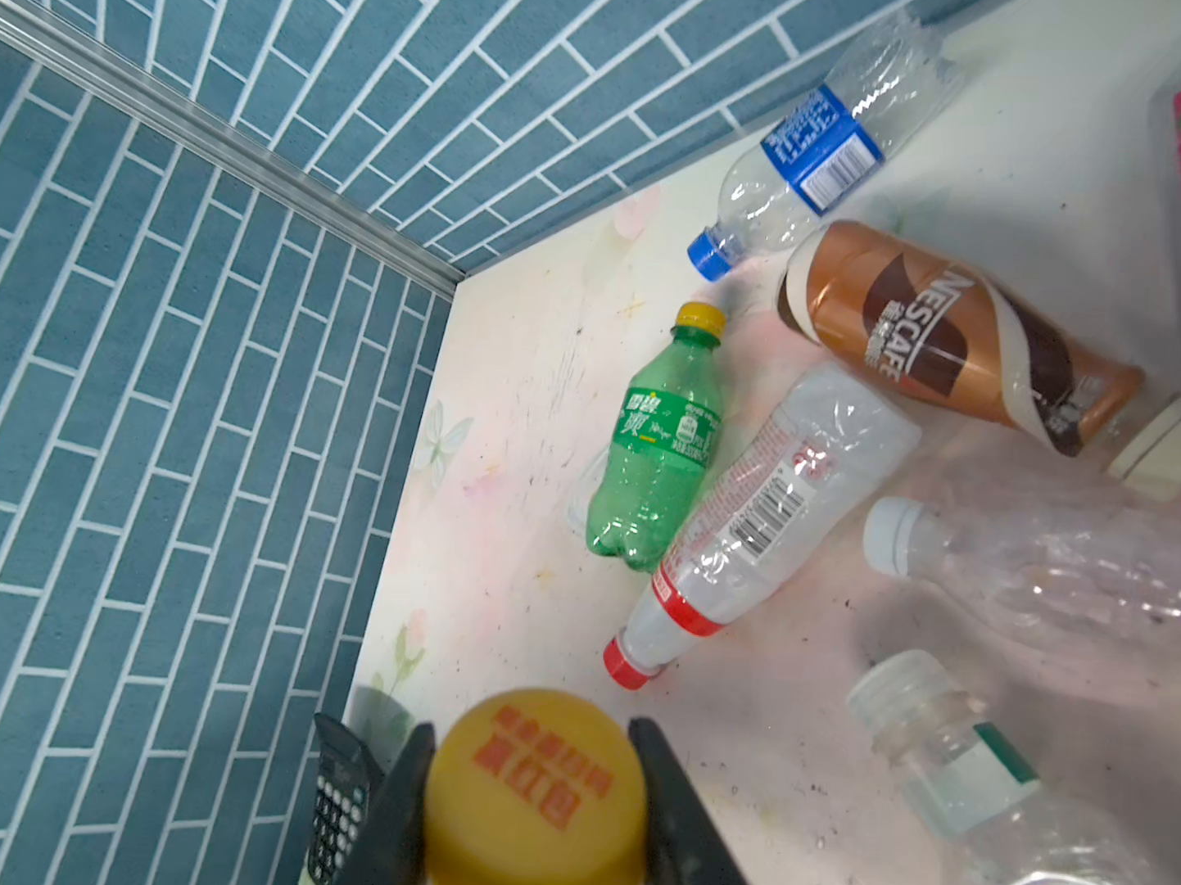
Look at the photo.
(1) If this photo were flipped top-to-bottom, would the yellow cap near (534, 804) appear to the left or right of the white bottle near (834, 439)?
[A] left
[B] right
Solution: [A] left
(2) Which way would a fan aimed from the white bottle near (834, 439) at the yellow cap near (534, 804) push the air, right or left as seen by the camera?
[A] left
[B] right
Solution: [A] left
(3) Suppose a cable pulls the white bottle near (834, 439) and the green-label bottle near (671, 412) toward the lens at the same speed. Does the green-label bottle near (671, 412) arrive first?
[A] yes
[B] no
Solution: [B] no
(4) Suppose a leash fixed at the camera lets a toy go as far as the white bottle near (834, 439) at most. Could the toy get to the yellow cap near (534, 804)?
[A] no
[B] yes
Solution: [B] yes
(5) A scanner reads this picture one horizontal line at a time, beginning with the bottom line. Which of the yellow cap near (534, 804) or the white bottle near (834, 439) does it reach first?
[A] the yellow cap
[B] the white bottle
Solution: [A] the yellow cap
(6) Which of the yellow cap near (534, 804) or the white bottle near (834, 439) has the larger y coordinate if y increases upward in the image?
[A] the yellow cap
[B] the white bottle
Solution: [B] the white bottle
